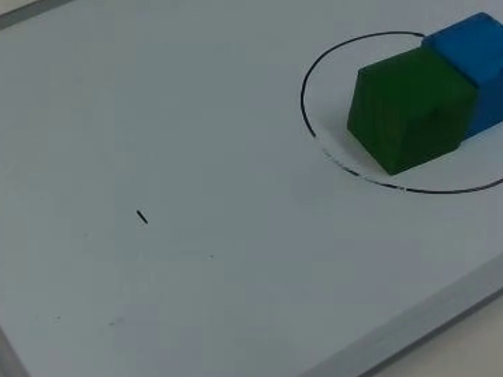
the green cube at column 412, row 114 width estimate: 0.075 meters
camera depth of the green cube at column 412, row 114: 0.479 meters
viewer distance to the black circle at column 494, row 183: 0.505 meters
